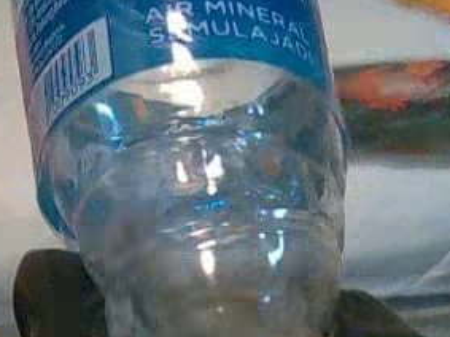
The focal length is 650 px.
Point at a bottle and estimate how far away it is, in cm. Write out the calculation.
Pixel: (185, 127)
Edge pixels: (91, 272), (341, 236)
Size in the image = sqrt((341 - 91)**2 + (272 - 236)**2) = 253 px
Physical size ~ 3.7 cm
Depth = focal length * physical size / size in the image = 650 * 3.7 / 253 = 9.5 cm
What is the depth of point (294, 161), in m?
0.09
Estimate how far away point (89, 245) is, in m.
0.09
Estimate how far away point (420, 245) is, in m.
0.48
